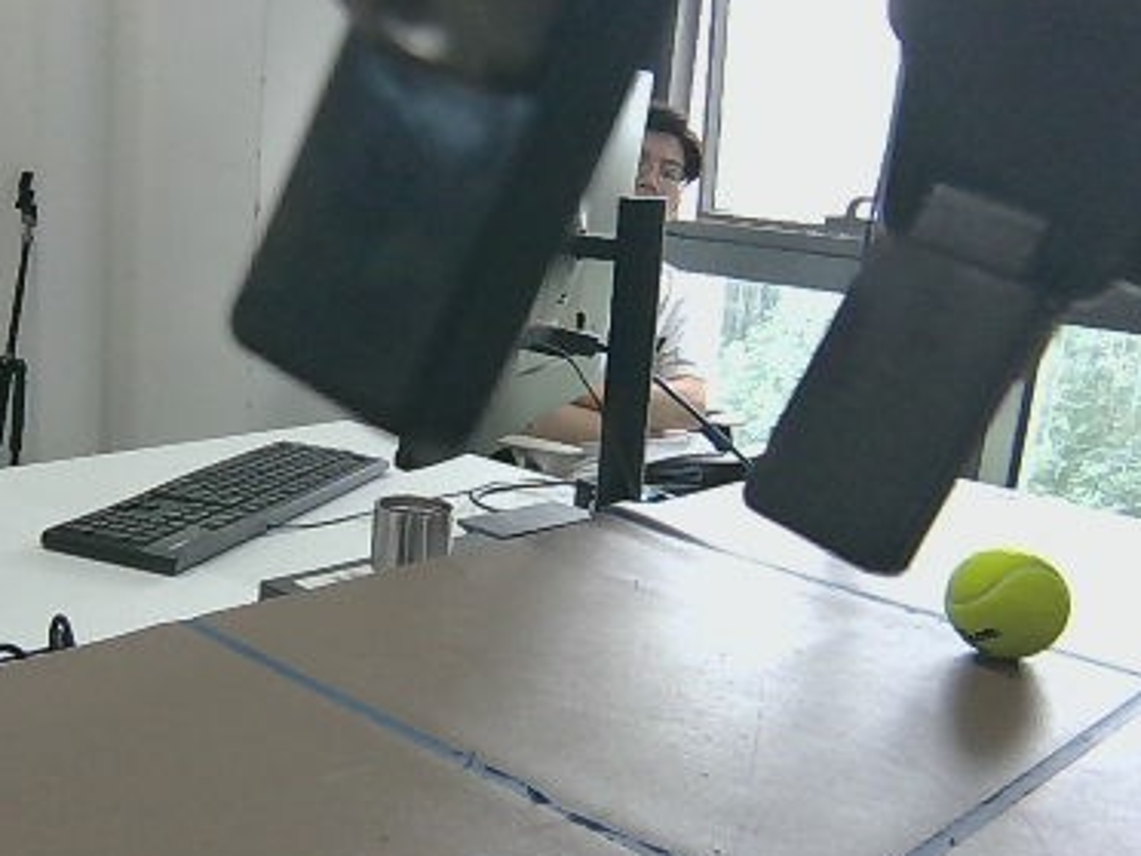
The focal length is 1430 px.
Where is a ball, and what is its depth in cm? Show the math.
Location: (1010, 602)
Endpoints: (1007, 550), (1007, 658)
Apparent size = 658 - 550 = 108 px
True size ≈ 6.2 cm
Depth = focal length * true size / apparent size = 1430 * 6.2 / 108 = 82.1 cm
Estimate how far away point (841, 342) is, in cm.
23.5
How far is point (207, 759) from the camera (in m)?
0.655
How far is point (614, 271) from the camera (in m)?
1.225
